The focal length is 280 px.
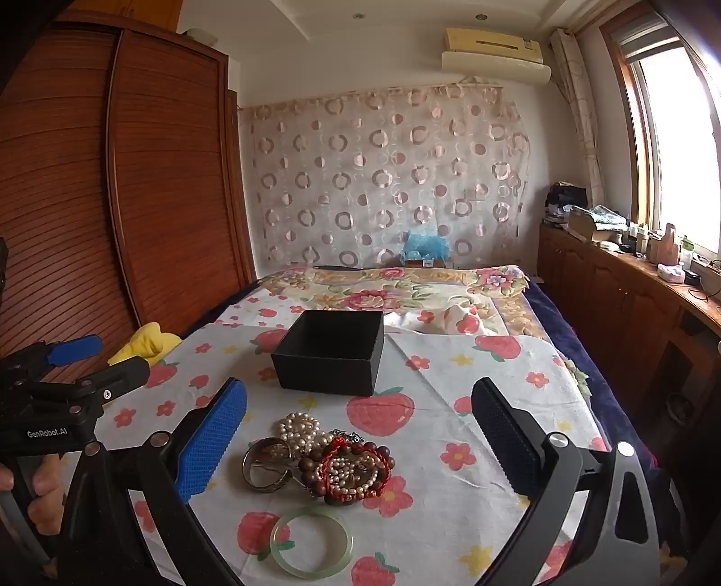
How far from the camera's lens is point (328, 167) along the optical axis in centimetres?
200.4

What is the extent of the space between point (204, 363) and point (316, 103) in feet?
7.196

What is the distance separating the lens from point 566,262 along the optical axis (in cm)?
149.1

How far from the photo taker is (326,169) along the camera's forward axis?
6.605ft

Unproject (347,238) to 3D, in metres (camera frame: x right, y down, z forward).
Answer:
(-0.099, -0.535, 2.225)

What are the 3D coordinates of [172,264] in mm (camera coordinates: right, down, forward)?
(-759, -159, 938)

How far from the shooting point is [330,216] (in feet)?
7.114

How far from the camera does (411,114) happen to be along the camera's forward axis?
5.649ft

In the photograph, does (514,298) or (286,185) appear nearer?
(514,298)

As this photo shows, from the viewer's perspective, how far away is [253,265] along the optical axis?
7.981ft

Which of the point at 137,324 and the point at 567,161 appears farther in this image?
the point at 567,161

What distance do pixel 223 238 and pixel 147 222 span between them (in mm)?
499

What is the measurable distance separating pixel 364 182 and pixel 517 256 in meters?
1.369

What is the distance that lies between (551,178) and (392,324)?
1.918 m

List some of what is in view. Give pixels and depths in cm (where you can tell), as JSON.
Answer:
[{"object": "metal cuff bracelet", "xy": [266, 464]}, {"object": "pale green jade bangle", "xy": [312, 547]}, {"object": "black box", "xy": [331, 354]}, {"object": "strawberry-print sheet", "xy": [450, 356], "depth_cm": 39.2}, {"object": "red beaded bracelet", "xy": [358, 473]}, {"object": "white pearl strand", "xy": [299, 428]}]

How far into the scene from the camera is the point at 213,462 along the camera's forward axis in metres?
0.076

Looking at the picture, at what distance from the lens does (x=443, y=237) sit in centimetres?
208.7

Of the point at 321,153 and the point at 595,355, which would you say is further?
the point at 321,153
